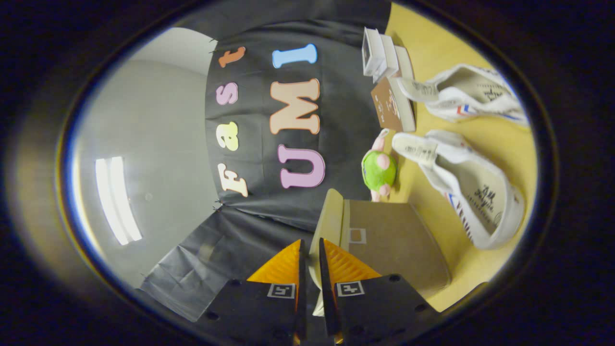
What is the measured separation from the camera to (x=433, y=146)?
0.488 feet

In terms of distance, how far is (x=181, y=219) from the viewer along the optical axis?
45.95 inches

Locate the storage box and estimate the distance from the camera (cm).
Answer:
[394,240], 19.9 cm

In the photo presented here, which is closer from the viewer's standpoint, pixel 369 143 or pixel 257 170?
pixel 369 143

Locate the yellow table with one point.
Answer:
[499, 144]

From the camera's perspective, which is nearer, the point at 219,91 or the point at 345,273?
the point at 345,273

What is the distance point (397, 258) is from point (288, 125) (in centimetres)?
97.3

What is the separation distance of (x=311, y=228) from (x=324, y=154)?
2.073 ft

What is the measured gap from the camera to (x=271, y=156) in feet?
3.572

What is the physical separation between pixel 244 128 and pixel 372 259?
1.213 meters

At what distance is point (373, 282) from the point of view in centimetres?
6.2

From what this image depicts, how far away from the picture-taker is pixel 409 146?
175 millimetres

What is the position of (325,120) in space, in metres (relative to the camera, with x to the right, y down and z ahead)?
(0.080, -0.389, 0.861)

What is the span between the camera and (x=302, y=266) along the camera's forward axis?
0.305ft

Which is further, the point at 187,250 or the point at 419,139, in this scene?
the point at 187,250

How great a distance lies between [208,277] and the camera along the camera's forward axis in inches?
25.80

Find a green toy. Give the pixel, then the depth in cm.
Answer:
(379,171), 44.3 cm

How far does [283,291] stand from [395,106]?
1.512 ft

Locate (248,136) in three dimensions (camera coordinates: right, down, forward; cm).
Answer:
(-47.1, -36.8, 108.1)

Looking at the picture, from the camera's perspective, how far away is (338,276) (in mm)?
81
